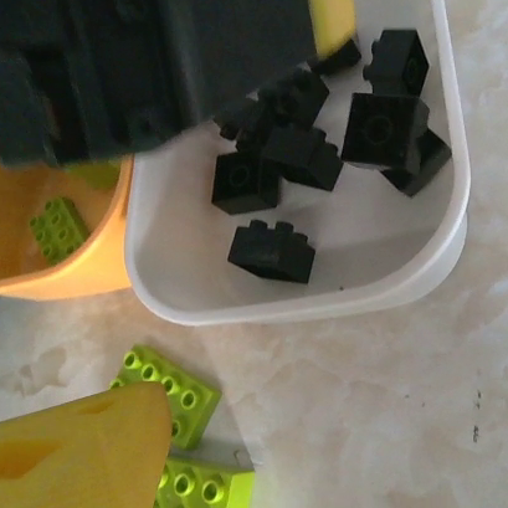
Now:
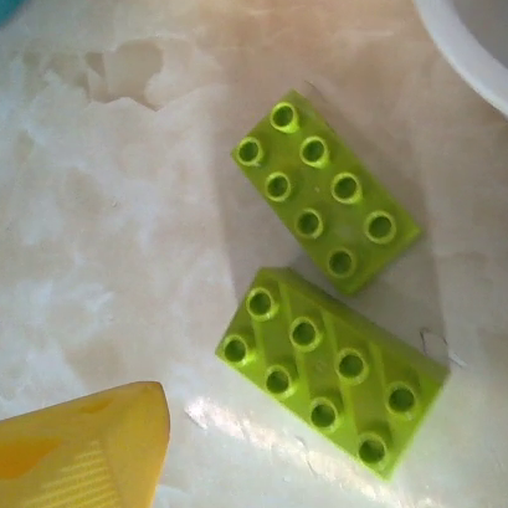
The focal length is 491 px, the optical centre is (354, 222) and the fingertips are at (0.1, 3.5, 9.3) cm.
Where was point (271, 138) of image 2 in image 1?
[126, 374]
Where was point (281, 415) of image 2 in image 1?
out of view
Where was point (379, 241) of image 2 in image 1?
[189, 407]
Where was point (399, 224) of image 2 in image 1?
[199, 393]
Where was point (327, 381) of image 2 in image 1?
[175, 503]
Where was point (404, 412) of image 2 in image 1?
[214, 499]
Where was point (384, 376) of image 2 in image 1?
[202, 483]
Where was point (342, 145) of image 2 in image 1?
[163, 363]
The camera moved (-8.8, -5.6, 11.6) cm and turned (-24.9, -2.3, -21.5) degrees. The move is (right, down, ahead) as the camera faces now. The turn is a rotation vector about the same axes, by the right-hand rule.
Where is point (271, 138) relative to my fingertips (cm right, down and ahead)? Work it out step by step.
In image 1: (126, 374)
Lens distortion: small
Without the rotation = (126, 374) rotated by (24.9, 2.3, 21.5) degrees = (150, 71)
Parallax in x = 150 − 271 = -121 px
Pixels from centre = 150 − 354 = -204 px
Depth = (focal length × move right − pixels from centre × move ahead) / parallax = (491 × (-8.8) − (-204) × 11.6) / (-121) = (-4320.8 − (-2366.4)) / (-121) = -1954.4 / (-121) = 16.2 cm
Right of the camera = (x − centre x) × depth / focal length = (271 − 354) × 16.2 / 491 = -2.7 cm
Down from the camera = (y − centre y) × depth / focal length = (138 − 222) × 16.2 / 491 = -2.8 cm
Offset = (right, down, depth) − fingertips = (-2.7, -2.8, 16.2) − (0.1, 3.5, 9.3) = (-2.8, -6.3, 6.9) cm
If I closed now, would that point be between the fingertips? no
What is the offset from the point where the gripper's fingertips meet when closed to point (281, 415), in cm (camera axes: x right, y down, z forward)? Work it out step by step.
In image 1: out of view, so can't triangulate
Estimated depth ≈ 16.2 cm
Right of the camera = (x − centre x) × depth / focal length = (281 − 354) × 16.2 / 491 = -2.4 cm
Down from the camera = (y − centre y) × depth / focal length = (415 − 222) × 16.2 / 491 = 6.4 cm
Offset = (right, down, depth) − fingertips = (-2.4, 6.4, 16.2) − (0.1, 3.5, 9.3) = (-2.5, 2.9, 6.9) cm
If I closed now, would that point be between the fingertips? no
